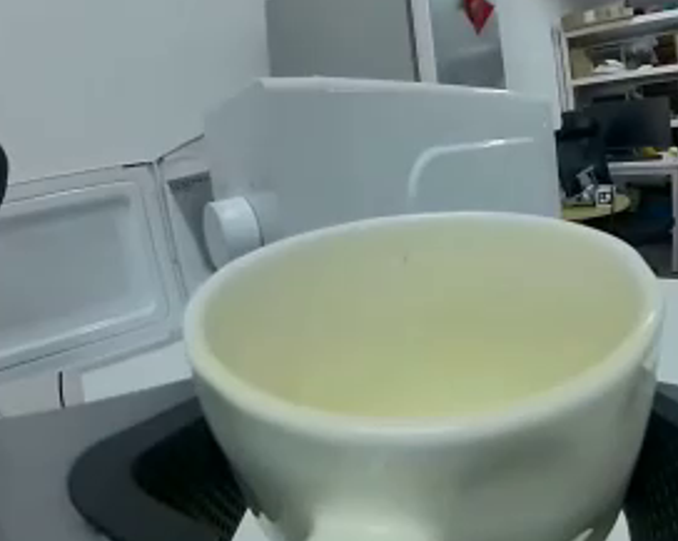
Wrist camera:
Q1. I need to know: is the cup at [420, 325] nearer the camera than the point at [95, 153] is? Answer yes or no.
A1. yes

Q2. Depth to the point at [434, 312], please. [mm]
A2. 93mm

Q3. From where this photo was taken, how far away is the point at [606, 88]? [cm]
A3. 222cm

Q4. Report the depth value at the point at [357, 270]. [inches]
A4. 4in

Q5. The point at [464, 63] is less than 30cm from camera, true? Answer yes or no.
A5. no

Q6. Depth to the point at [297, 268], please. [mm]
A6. 86mm

